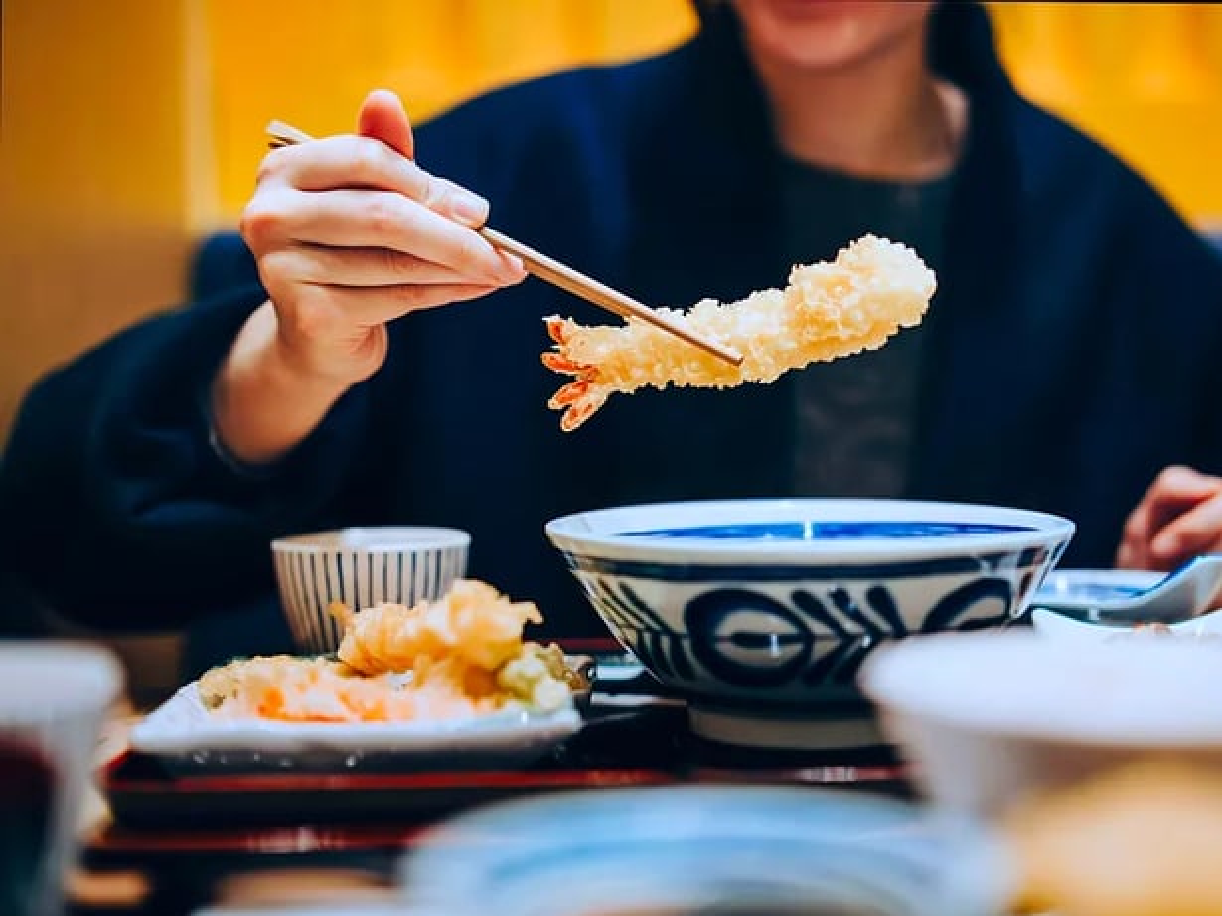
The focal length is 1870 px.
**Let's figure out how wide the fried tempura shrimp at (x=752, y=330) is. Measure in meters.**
0.034

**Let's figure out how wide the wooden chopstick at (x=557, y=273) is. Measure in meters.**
0.008

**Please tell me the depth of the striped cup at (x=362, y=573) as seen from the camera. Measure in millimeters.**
740

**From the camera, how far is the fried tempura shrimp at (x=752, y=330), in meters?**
0.731

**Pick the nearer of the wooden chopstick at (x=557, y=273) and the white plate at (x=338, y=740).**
white plate

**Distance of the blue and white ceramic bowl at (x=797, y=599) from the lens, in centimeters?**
55.6

